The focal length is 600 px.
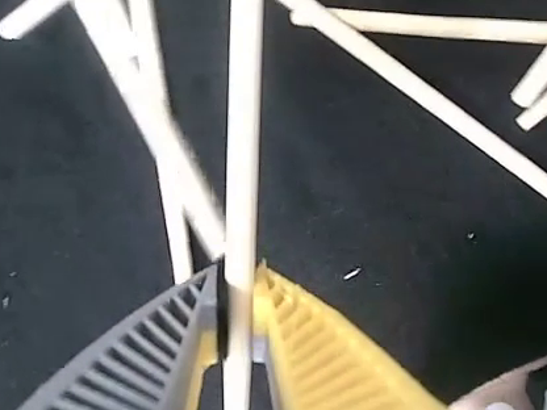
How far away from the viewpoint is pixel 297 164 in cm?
19.1

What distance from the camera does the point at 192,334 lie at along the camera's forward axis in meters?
0.108

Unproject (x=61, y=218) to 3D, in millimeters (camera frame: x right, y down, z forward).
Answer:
(-74, 5, 208)

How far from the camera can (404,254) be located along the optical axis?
0.195 metres

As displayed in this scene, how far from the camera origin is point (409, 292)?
199 millimetres

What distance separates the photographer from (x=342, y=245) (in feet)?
0.646

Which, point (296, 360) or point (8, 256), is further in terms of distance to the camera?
point (8, 256)

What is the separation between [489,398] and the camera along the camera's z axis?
207 millimetres

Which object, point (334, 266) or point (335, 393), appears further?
point (334, 266)

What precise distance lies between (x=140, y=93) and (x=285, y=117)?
4.8 centimetres

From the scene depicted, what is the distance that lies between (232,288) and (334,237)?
7.0 centimetres

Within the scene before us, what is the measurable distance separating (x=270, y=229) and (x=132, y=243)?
0.049 m

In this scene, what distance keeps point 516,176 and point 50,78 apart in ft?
0.492

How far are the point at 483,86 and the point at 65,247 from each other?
0.488 ft

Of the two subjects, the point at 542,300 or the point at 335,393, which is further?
the point at 542,300

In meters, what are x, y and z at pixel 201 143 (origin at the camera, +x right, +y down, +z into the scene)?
(-0.023, -0.020, 0.193)

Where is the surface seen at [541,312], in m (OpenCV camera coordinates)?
(0.086, 0.034, 0.195)

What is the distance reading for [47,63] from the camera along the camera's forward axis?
19.2cm

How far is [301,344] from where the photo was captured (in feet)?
0.356

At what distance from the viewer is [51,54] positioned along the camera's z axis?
19.1 cm

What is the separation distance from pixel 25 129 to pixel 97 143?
26 millimetres
